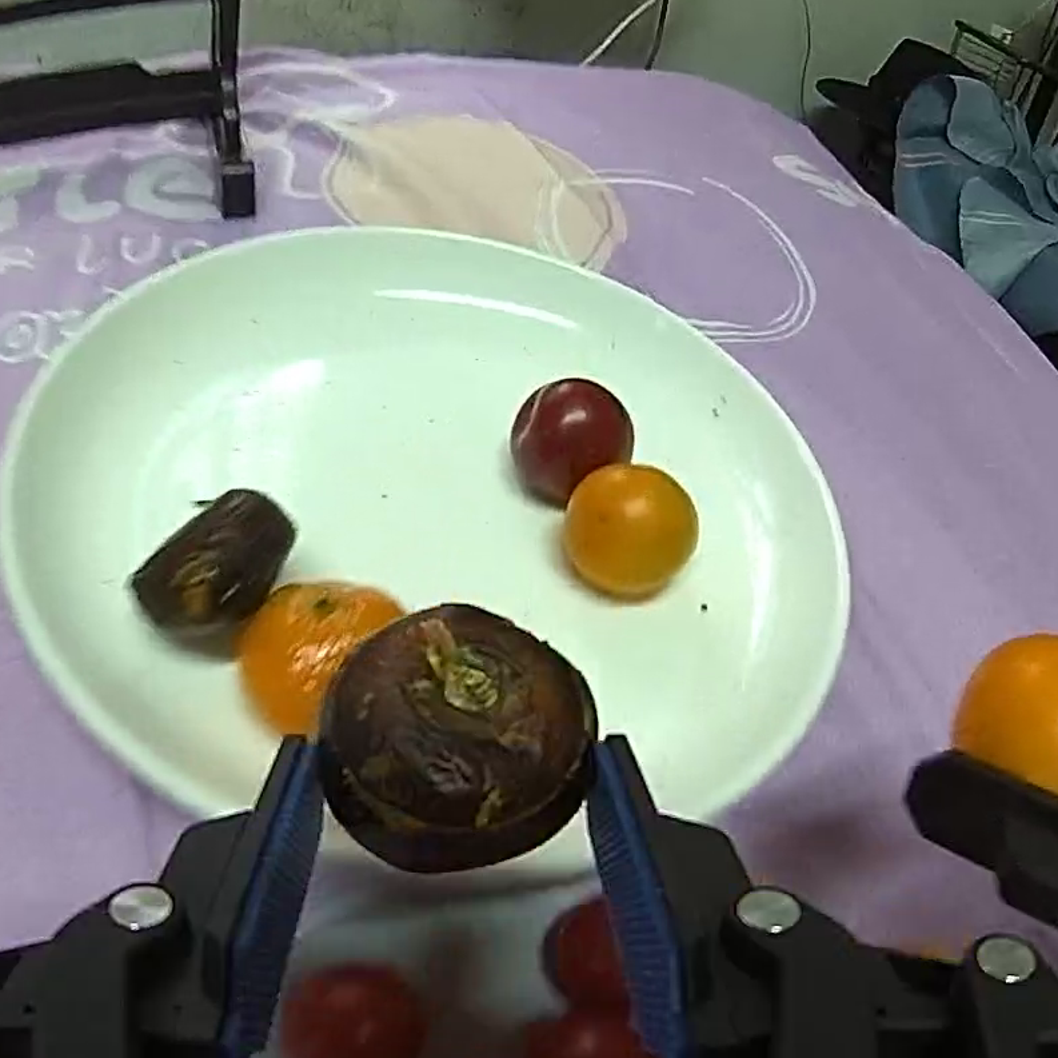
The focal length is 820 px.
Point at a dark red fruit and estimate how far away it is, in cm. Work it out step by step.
Position in the image: (573, 420)
Opposite edges: (516, 473), (618, 400)
Size in the image = sqrt((618 - 516)^2 + (473 - 400)^2) = 125 px
Real size ≈ 3.9 cm
Distance = focal length * real size / size in the image = 820 * 3.9 / 125 = 25.6 cm
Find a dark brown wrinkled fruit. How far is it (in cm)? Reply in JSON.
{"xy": [459, 754], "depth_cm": 10.7}
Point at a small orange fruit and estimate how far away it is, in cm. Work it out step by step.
Position in the image: (633, 530)
Opposite edges: (562, 523), (698, 543)
Size in the image = sqrt((698 - 562)^2 + (543 - 523)^2) = 137 px
Real size ≈ 4.1 cm
Distance = focal length * real size / size in the image = 820 * 4.1 / 137 = 24.5 cm
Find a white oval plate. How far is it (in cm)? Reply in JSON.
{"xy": [319, 340], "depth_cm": 29.7}
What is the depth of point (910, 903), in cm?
19.2
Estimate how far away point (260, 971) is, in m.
0.08
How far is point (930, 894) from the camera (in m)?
0.19
